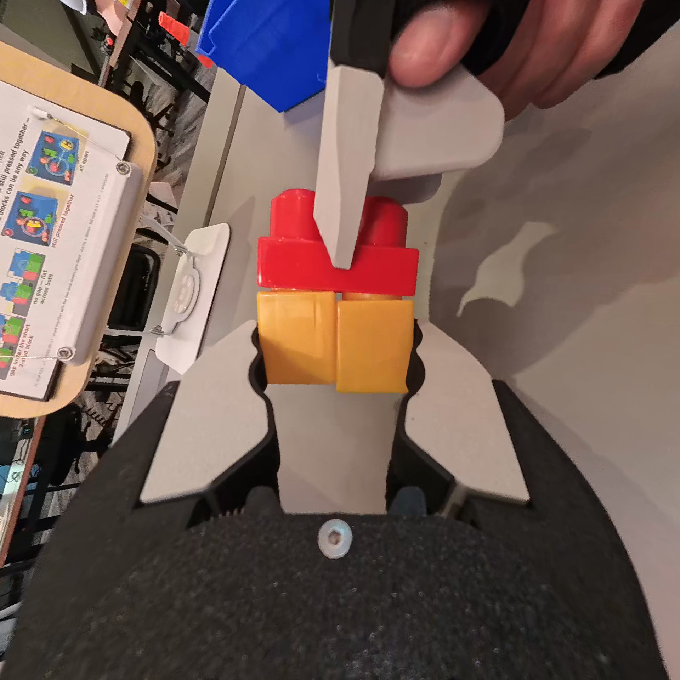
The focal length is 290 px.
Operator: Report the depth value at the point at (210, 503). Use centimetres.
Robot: 6.1 centimetres
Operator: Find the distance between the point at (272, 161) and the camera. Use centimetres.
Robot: 36.4 centimetres
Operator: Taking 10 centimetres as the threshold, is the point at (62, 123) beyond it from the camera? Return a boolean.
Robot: True
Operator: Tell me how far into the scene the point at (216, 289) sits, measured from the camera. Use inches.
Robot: 15.6 inches
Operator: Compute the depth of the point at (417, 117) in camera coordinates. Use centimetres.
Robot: 8.8 centimetres
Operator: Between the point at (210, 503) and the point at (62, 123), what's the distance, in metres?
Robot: 0.405 metres
